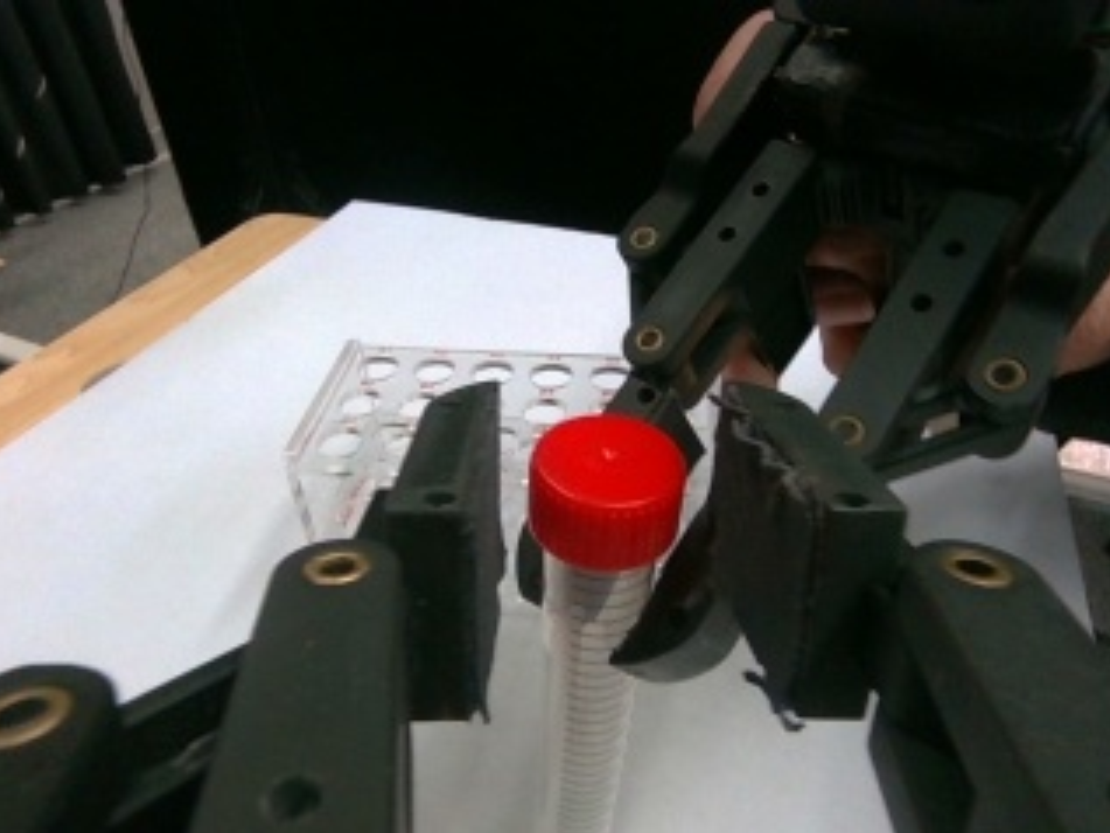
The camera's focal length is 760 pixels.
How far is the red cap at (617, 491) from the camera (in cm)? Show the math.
True size ~ 2.0 cm
Edge pixels: (530, 491), (681, 491)
Apparent size = 681 - 530 = 151 px
Distance = focal length * true size / apparent size = 760 * 2.0 / 151 = 10.1 cm
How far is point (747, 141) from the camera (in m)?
0.15
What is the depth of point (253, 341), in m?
0.47
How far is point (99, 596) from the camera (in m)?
0.31
